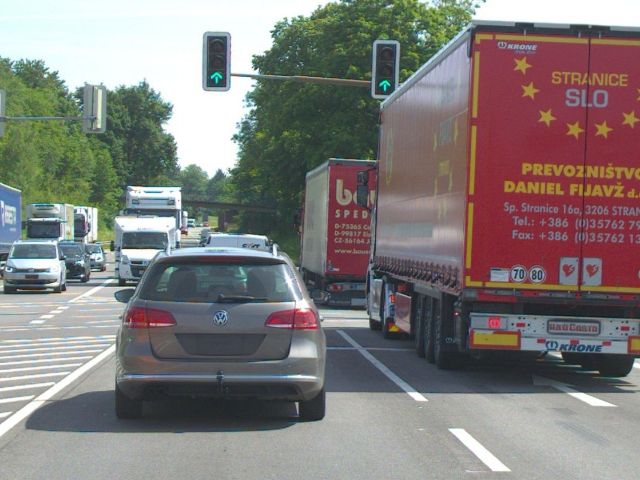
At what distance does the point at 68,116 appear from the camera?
5558cm

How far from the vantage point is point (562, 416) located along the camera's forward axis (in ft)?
57.9

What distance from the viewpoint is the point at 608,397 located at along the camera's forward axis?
20.2 meters

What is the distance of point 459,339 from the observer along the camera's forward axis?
79.7 ft

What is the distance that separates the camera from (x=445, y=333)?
25.8m

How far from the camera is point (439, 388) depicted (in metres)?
20.7

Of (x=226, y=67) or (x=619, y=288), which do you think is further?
(x=226, y=67)

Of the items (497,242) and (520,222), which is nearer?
(520,222)

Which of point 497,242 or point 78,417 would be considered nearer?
point 78,417

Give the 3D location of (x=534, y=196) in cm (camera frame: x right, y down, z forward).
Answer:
(230, -46, 2109)

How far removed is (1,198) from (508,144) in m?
55.4

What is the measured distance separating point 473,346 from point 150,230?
5023cm

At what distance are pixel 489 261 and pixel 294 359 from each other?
6114 mm

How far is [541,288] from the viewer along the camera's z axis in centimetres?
2106

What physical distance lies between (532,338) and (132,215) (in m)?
52.8

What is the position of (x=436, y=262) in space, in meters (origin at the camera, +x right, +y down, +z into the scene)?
(1.55, 0.30, 26.24)

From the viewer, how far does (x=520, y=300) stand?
69.4 ft

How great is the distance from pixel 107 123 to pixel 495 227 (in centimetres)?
3585

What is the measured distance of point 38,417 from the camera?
1672cm

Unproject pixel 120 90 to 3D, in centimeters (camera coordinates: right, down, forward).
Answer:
(-567, -424, 5577)

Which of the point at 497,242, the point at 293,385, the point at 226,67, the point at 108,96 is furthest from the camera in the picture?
the point at 108,96

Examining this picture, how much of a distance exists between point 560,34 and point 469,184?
2.41 meters

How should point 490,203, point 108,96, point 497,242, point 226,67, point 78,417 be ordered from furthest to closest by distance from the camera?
point 108,96 → point 226,67 → point 497,242 → point 490,203 → point 78,417
